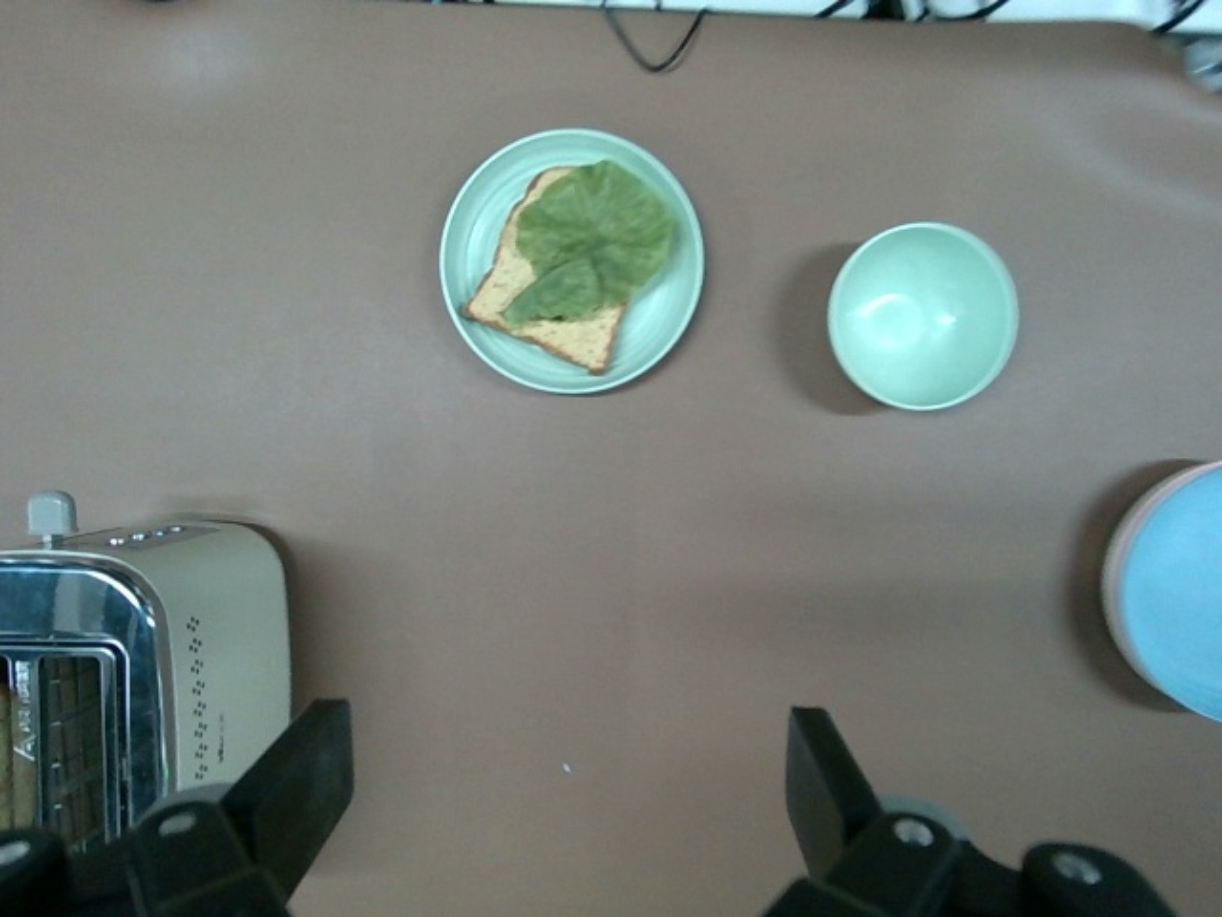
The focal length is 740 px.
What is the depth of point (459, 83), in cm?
57.9
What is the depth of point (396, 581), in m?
0.595
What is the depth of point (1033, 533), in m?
0.595
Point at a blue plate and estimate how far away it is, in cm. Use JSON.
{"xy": [1184, 593], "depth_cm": 58.0}
